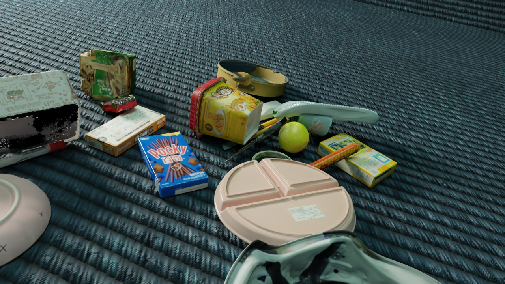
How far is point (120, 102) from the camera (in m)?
0.775
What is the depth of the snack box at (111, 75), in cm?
86.4
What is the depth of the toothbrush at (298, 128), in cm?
86.0
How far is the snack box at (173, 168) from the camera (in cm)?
66.8
